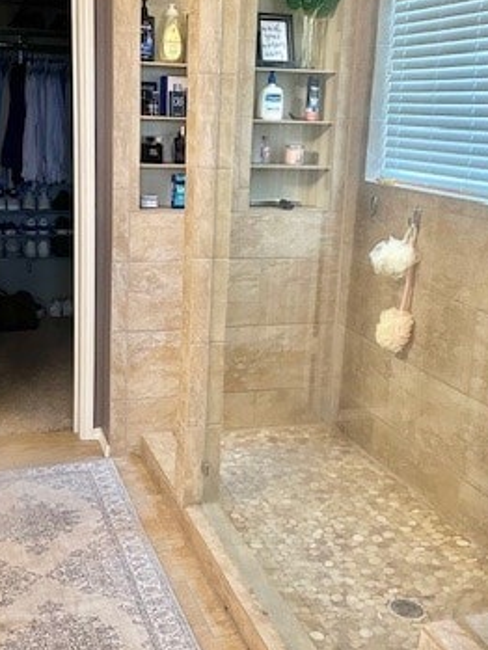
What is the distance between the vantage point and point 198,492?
2938 millimetres

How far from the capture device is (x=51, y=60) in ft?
16.2

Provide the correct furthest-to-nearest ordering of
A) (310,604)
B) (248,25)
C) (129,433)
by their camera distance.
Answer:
(129,433)
(248,25)
(310,604)

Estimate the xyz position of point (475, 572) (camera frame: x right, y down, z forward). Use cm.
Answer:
(71, 76, 254)

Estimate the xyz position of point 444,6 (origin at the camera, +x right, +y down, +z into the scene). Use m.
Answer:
(0.71, -1.13, 2.79)

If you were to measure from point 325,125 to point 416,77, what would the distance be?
494 mm

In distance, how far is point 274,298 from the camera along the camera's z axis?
3.34 meters

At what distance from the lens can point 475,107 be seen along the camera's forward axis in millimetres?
2668

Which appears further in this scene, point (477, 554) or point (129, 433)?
point (129, 433)

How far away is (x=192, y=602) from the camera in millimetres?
2503

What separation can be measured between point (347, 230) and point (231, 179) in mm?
659

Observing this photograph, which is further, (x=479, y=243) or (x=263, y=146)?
(x=263, y=146)

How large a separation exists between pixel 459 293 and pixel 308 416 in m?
0.94

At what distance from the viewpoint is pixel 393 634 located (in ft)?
7.62

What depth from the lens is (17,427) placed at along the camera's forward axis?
375 cm

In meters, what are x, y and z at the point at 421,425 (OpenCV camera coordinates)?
(0.66, 0.37, 3.03)

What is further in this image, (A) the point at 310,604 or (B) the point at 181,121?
(B) the point at 181,121

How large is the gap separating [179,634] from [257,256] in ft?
4.85

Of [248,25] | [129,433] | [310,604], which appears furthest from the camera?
[129,433]

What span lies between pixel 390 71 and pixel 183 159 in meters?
0.92

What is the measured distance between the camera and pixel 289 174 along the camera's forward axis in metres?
3.32

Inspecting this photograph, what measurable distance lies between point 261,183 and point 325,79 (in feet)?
1.75

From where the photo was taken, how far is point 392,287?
3101mm
